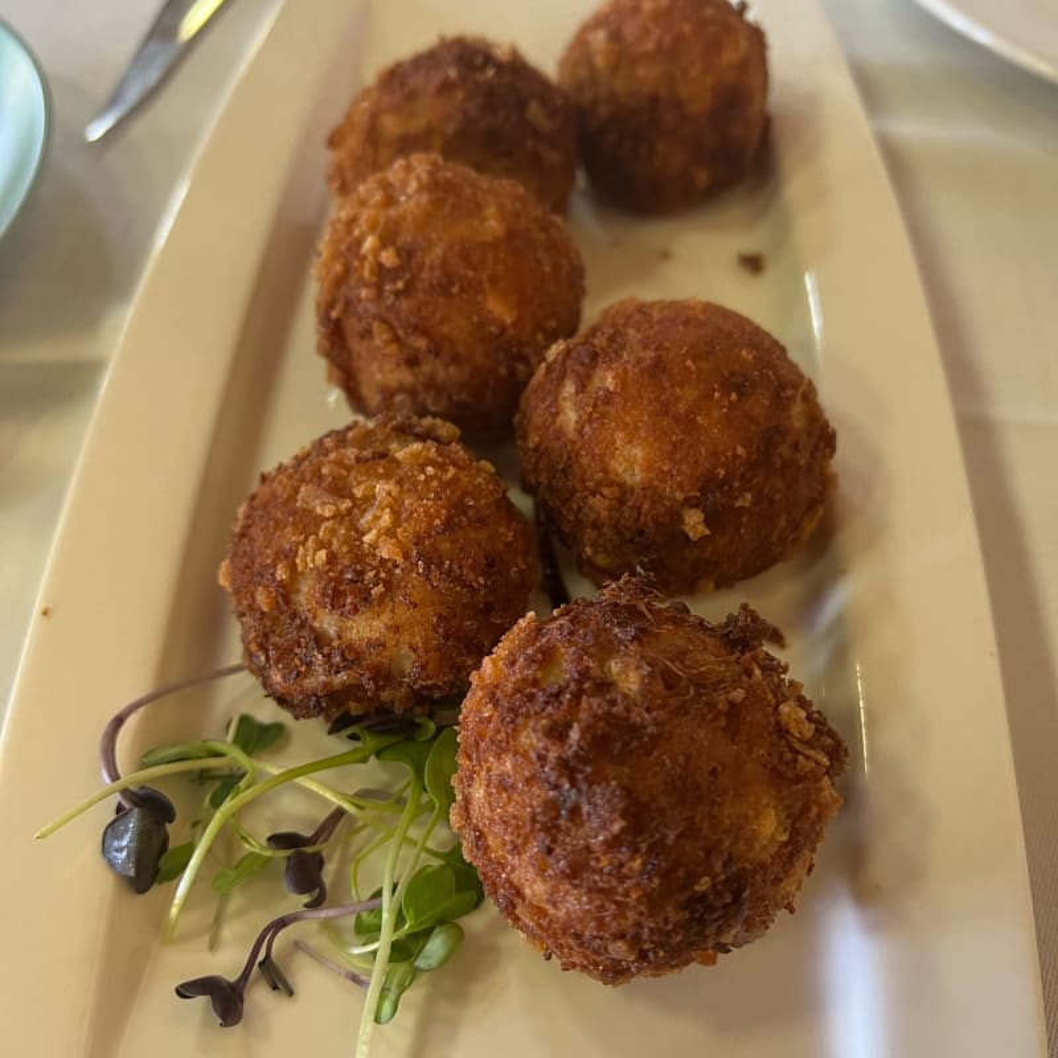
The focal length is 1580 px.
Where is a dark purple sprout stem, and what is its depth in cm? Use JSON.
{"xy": [134, 709], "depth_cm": 20.9}
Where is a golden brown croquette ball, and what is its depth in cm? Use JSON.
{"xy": [642, 784], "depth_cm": 17.3}
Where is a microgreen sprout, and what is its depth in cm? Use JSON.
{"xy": [271, 972], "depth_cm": 19.7}
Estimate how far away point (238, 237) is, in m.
0.256
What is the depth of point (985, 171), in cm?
27.5
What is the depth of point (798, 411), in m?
0.213
